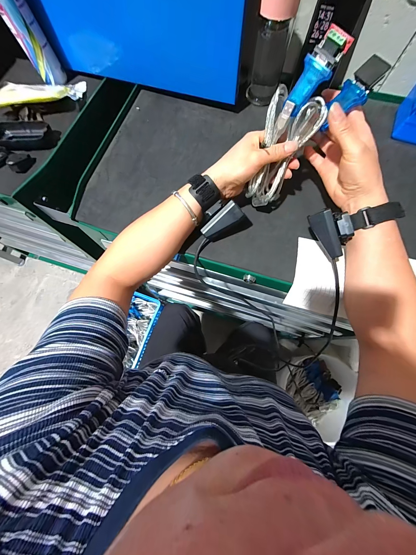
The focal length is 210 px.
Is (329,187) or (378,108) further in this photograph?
(378,108)

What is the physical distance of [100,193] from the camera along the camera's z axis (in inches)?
15.37

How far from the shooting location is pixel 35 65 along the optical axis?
1.469ft

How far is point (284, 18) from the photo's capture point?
34.4 centimetres

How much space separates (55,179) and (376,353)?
24.71 inches

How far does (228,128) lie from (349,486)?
57.3 cm

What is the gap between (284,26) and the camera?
1.180 ft

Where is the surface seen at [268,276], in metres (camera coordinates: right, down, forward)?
(0.099, -0.002, 0.349)

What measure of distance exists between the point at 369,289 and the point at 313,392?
28.68 inches

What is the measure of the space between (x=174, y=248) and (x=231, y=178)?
0.131 metres

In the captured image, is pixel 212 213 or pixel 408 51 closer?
pixel 212 213

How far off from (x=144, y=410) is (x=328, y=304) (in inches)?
12.22

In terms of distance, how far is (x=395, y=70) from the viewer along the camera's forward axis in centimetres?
42.4

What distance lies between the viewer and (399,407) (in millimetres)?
229

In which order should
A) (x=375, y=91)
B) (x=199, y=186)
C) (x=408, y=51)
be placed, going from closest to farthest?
(x=199, y=186), (x=408, y=51), (x=375, y=91)

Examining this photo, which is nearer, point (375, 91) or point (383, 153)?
point (383, 153)

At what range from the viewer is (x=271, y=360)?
654 millimetres

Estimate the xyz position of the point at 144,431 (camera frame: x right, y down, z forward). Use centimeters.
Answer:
(-5.9, 14.3, 19.8)

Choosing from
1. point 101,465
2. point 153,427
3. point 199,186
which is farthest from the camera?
point 199,186

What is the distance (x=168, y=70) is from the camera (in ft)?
1.814

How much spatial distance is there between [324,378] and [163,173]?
35.93 inches

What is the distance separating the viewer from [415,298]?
270 mm

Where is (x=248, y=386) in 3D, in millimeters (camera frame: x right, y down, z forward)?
(61, 164, 321)
